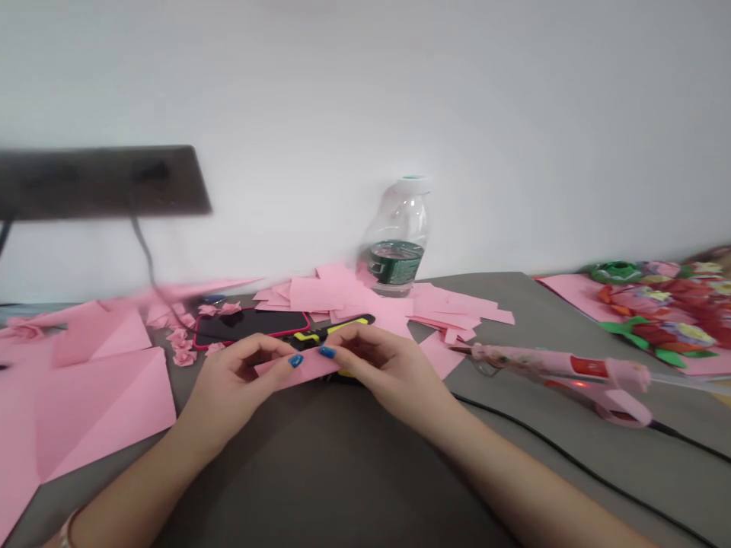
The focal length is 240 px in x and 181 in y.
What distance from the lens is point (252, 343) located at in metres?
0.188

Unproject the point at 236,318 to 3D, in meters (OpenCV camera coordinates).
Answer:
(-0.185, 0.088, 0.313)

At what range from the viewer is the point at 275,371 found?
0.597ft

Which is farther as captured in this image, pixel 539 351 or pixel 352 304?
pixel 352 304

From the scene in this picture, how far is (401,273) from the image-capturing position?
0.326 metres

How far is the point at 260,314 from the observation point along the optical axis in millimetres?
320

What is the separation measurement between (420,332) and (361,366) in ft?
0.510

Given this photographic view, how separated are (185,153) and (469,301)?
42.6 centimetres

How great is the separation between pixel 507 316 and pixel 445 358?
0.431 ft

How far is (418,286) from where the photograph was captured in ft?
1.420

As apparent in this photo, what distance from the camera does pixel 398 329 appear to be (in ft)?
1.107

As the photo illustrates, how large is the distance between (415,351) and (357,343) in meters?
0.060

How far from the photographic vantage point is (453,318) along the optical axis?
1.158 feet

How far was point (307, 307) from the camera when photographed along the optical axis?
33.0 cm

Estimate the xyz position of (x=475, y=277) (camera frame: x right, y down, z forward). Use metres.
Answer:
(0.175, 0.009, 0.488)

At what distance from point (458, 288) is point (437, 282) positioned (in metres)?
0.030

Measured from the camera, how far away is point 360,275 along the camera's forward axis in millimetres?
358

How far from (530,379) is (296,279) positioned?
29.8cm

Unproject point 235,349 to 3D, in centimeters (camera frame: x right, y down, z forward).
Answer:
(-10.7, 8.6, 17.8)
